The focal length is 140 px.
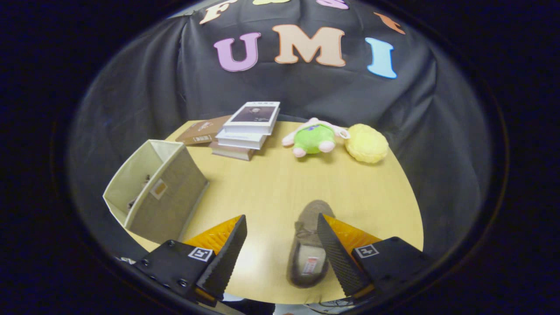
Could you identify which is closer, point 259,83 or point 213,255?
point 213,255

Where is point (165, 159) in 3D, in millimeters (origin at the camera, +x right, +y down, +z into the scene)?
(-395, -12, 359)

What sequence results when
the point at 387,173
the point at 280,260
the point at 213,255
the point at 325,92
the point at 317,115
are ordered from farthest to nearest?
1. the point at 317,115
2. the point at 325,92
3. the point at 387,173
4. the point at 280,260
5. the point at 213,255

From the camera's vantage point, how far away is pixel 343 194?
37.4 cm

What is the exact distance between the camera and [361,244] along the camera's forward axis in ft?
0.25

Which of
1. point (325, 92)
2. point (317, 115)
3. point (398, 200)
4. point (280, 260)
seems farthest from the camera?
point (317, 115)

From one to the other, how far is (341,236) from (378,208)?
0.33 metres

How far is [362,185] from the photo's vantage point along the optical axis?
387 mm

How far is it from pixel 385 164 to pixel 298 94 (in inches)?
24.09

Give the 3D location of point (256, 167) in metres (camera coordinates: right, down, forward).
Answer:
(-0.088, 0.016, 0.466)

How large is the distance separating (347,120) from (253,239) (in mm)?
816

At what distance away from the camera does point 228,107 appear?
0.88m

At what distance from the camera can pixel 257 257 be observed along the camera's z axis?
248 millimetres

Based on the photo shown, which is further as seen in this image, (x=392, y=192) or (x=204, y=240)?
(x=392, y=192)

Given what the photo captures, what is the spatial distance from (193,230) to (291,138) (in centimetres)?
47.6

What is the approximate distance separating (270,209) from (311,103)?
69.1cm

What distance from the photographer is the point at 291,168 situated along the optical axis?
0.46m

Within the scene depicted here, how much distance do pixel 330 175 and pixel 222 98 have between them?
0.88 meters

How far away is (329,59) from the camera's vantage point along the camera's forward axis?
1.697 ft

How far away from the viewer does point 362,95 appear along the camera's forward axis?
0.61 meters

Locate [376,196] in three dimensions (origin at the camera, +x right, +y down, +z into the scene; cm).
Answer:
(27.6, 11.3, 35.4)

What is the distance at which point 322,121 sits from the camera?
0.46 meters

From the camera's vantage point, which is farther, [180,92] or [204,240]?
[180,92]
